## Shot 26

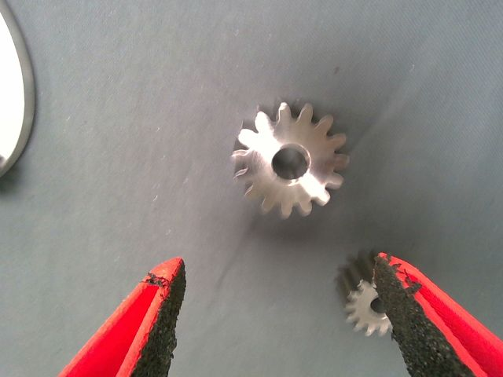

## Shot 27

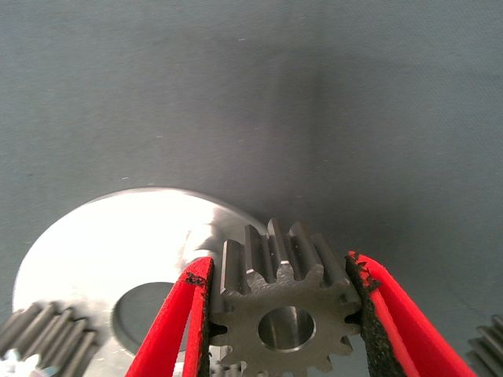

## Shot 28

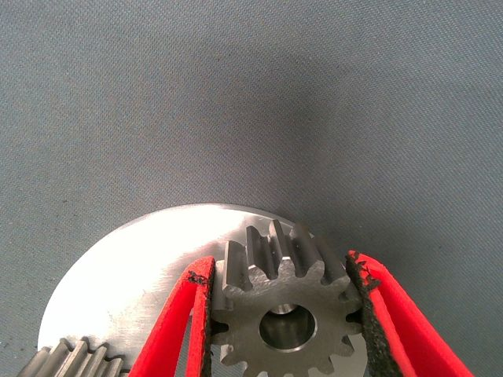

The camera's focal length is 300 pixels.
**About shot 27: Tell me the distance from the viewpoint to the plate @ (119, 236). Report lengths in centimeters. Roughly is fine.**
13 cm

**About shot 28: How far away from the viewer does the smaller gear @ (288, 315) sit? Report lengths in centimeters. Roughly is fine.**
9 cm

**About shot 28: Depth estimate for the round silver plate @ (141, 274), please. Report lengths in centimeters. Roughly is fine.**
12 cm

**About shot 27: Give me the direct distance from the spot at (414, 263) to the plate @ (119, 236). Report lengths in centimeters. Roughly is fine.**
15 cm

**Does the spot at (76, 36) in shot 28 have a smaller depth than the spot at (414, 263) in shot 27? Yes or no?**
yes

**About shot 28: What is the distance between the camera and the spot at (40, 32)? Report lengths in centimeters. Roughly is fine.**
10 cm

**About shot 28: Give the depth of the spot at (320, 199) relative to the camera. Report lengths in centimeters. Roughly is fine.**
12 cm

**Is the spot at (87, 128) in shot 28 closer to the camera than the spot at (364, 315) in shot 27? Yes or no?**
no

